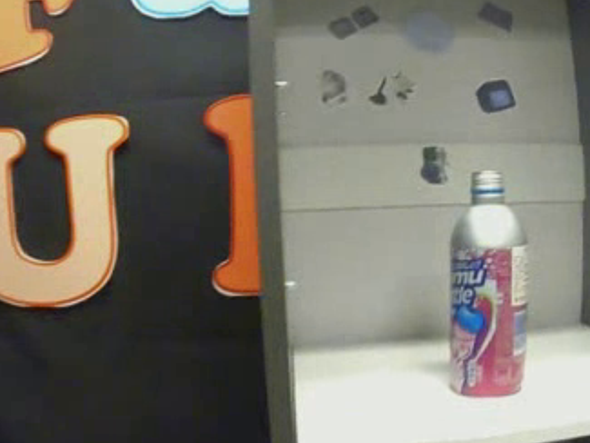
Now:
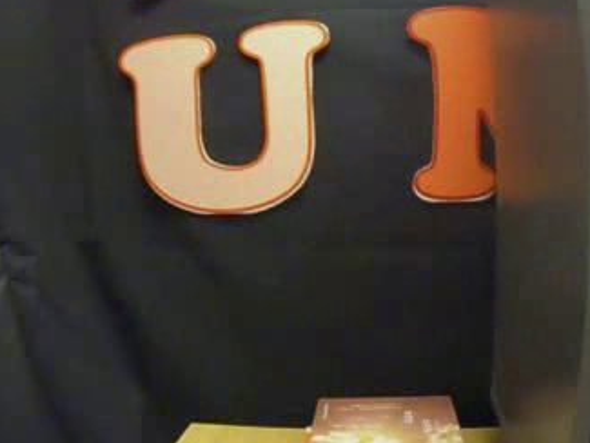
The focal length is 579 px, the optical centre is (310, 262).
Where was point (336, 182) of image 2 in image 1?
[141, 276]
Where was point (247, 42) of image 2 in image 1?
[53, 137]
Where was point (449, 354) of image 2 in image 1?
[260, 436]
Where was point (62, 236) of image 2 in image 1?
out of view
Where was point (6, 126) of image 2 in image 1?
out of view
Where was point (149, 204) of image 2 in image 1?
out of view
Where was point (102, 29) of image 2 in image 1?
out of view
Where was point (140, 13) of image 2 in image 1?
out of view
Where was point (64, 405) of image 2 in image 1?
out of view
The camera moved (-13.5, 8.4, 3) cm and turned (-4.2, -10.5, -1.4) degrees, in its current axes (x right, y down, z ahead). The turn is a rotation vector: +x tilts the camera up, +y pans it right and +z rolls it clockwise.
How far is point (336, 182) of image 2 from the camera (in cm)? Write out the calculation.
In image 1: (141, 276)
Lens distortion: too large to triangulate
Depth ≈ 82.2 cm
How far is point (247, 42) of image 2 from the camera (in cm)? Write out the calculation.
In image 1: (53, 137)
Lens distortion: too large to triangulate
Depth ≈ 80.1 cm
